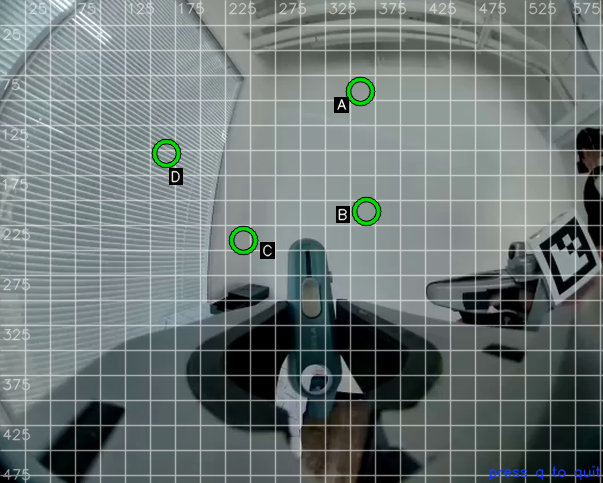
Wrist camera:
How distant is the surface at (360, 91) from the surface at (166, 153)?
I'd say 125.3 centimeters.
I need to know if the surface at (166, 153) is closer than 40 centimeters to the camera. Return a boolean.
False
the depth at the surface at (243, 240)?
Approximately 114.2 centimeters.
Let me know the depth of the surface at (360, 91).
90.7 centimeters, roughly.
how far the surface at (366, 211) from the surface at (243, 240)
Straight line: 80.3 centimeters.
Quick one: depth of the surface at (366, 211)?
Maybe 91.5 centimeters.
